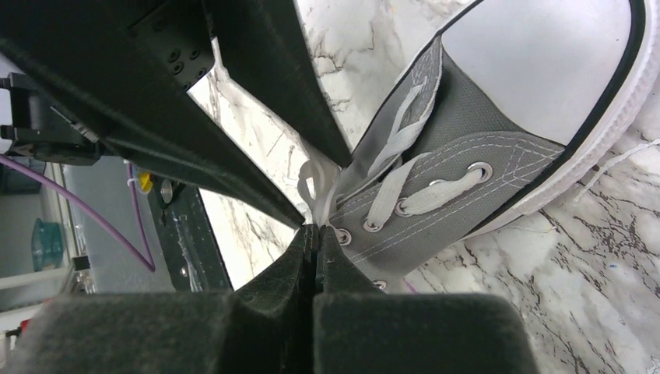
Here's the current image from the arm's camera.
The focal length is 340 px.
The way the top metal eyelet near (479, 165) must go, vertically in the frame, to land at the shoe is up.
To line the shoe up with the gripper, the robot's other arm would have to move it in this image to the left.
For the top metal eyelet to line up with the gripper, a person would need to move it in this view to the left.
